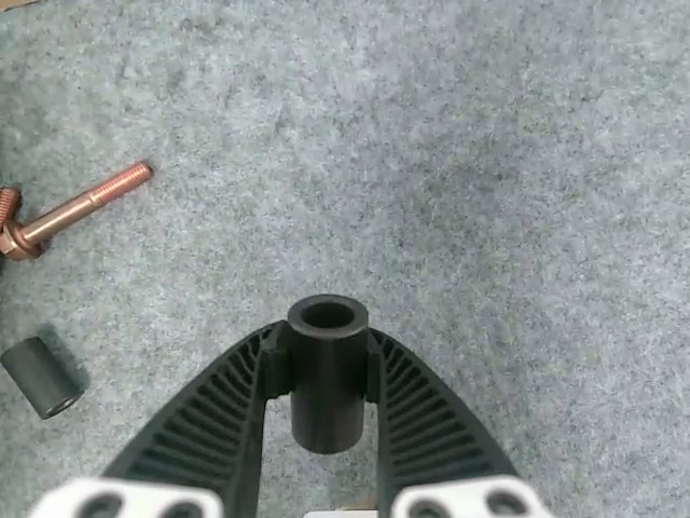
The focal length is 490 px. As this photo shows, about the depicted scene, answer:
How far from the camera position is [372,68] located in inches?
9.34

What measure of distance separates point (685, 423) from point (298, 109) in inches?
8.89

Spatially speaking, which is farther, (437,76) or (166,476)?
(437,76)

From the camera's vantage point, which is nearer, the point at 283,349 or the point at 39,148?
the point at 283,349

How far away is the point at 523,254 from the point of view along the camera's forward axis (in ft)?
0.743

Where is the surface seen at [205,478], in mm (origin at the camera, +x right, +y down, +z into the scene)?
(-22, 37, 81)

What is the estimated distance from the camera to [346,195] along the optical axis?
0.233 meters

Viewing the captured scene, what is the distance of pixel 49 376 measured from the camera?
0.722 ft

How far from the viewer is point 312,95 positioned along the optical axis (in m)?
0.237

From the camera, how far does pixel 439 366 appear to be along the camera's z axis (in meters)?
0.224

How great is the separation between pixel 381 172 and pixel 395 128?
22 mm

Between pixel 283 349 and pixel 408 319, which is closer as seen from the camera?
pixel 283 349

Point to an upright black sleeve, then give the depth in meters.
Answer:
[327, 379], 0.120 meters

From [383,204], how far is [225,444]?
0.159 m

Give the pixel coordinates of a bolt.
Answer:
(80, 208)

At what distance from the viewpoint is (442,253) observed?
0.749 feet

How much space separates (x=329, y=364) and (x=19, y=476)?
0.199 metres

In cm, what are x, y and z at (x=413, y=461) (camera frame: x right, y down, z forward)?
(1.3, 3.6, 8.6)

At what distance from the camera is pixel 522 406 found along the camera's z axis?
220 mm
